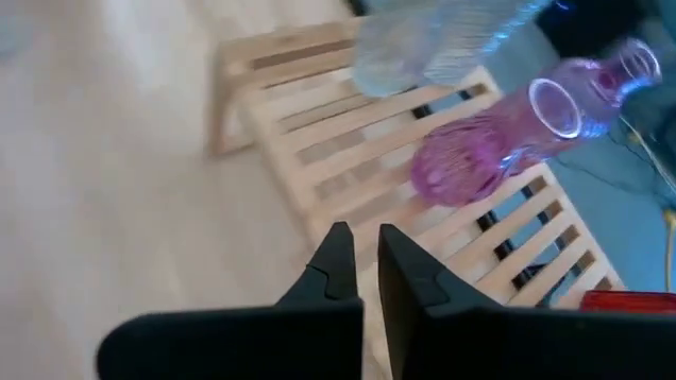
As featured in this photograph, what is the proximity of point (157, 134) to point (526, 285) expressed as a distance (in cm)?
38.8

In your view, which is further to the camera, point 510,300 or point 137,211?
point 137,211

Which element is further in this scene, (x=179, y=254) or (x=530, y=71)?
(x=530, y=71)

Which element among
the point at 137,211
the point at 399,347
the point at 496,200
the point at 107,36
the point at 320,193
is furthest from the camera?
the point at 107,36

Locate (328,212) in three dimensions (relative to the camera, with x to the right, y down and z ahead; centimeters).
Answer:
(-0.6, 1.5, 23.5)

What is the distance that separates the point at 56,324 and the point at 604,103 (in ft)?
1.47

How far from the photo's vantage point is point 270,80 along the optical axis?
251mm

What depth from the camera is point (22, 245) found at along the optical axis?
300 mm

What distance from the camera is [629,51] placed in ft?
0.68

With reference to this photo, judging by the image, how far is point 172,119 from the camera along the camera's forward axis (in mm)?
386

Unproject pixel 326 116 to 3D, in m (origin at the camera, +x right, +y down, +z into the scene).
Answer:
(-0.009, -0.056, 0.261)

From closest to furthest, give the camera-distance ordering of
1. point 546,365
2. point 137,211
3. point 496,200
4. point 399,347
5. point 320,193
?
1. point 546,365
2. point 399,347
3. point 320,193
4. point 496,200
5. point 137,211

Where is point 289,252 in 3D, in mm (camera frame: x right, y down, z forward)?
(-54, 69, 386)

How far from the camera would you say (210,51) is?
43.2 cm

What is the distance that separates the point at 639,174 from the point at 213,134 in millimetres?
2853

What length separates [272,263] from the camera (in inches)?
14.74

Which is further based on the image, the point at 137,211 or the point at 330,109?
the point at 137,211

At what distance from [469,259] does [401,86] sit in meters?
0.14

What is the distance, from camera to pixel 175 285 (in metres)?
0.33

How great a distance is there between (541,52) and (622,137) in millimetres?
802

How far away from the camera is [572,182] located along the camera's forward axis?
1.98 m

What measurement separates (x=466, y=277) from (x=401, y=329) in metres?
0.21

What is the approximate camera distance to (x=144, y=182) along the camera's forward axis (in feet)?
1.16
